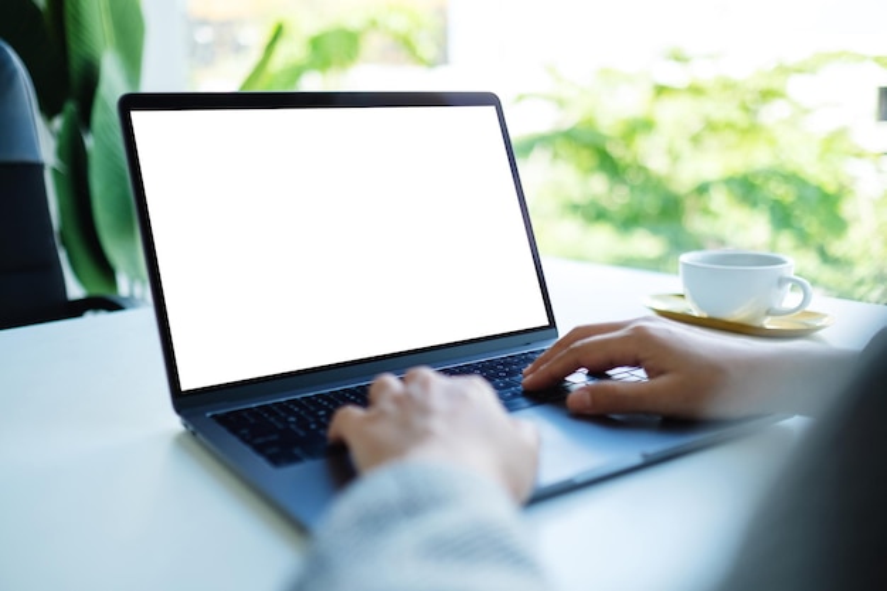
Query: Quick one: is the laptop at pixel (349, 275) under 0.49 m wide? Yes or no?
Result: Yes.
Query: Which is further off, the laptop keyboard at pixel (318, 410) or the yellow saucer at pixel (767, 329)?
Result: The yellow saucer.
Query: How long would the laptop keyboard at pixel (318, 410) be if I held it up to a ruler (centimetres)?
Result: 24.6 cm.
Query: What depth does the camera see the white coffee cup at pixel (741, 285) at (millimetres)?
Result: 908 mm.
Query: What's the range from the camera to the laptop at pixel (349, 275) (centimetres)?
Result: 83.4 cm.
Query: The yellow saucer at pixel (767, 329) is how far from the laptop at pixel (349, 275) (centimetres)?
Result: 31.2 cm.
